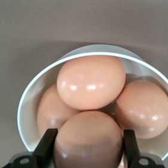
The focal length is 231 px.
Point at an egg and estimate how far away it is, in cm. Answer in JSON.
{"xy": [88, 148], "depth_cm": 12.8}
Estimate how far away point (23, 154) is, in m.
0.121
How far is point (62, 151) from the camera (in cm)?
13.0
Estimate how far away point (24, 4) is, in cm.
17.4
